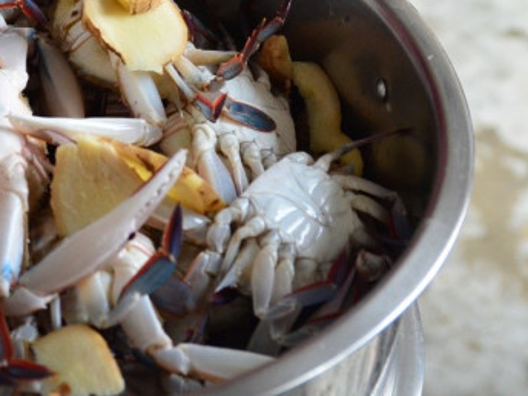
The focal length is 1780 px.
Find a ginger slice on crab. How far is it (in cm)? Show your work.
Pixel: (114, 181)
Opposite edges: (52, 180), (214, 191)
Size in the image = √((214 - 52)² + (191 - 180)²) = 162 px
True size ≈ 6.0 cm
Depth = focal length × true size / size in the image = 1780 × 6.0 / 162 = 65.9 cm
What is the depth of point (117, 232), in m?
0.636
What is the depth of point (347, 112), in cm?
75.9
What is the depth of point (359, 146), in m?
0.733
